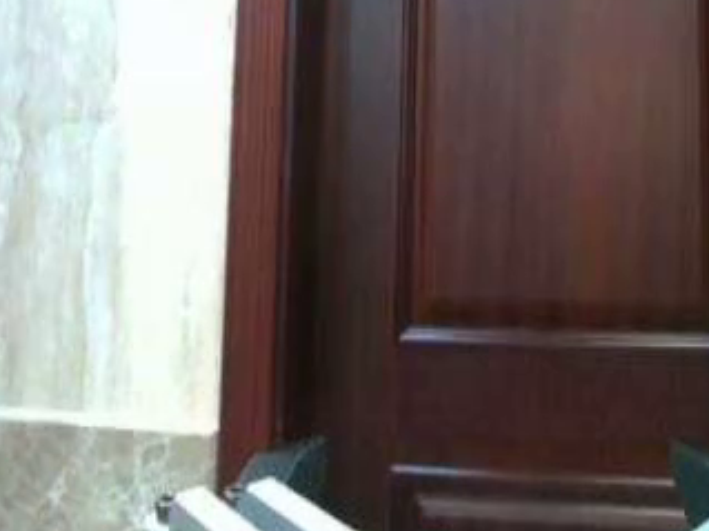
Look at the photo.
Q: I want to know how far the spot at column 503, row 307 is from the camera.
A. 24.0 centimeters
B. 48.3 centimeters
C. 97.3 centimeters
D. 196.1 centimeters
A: C. 97.3 centimeters
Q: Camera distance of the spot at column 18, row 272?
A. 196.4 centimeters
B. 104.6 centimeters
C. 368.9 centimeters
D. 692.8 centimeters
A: B. 104.6 centimeters
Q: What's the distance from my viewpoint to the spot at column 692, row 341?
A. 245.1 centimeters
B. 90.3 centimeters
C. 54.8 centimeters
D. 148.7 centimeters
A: B. 90.3 centimeters
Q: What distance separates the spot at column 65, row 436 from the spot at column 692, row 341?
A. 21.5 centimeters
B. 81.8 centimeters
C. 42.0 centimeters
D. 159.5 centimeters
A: B. 81.8 centimeters
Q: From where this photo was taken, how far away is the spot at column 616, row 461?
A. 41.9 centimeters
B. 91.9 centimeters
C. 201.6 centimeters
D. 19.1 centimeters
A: B. 91.9 centimeters
